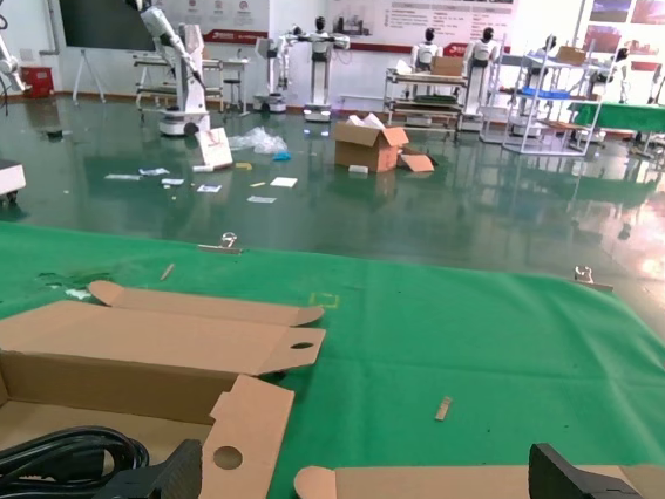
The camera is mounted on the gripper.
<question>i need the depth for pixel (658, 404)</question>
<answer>0.461 m</answer>
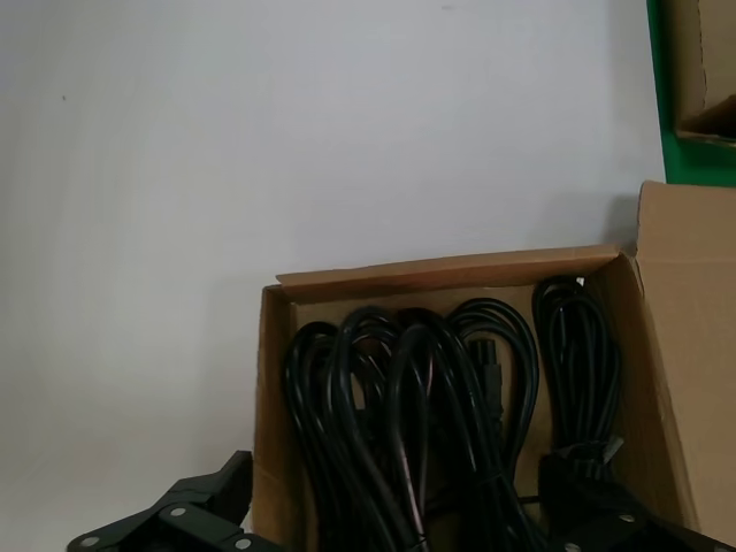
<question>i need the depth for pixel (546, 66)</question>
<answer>0.308 m</answer>
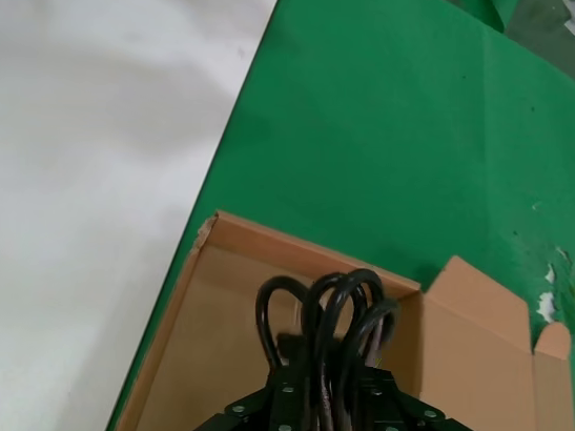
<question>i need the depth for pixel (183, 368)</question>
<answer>0.292 m</answer>
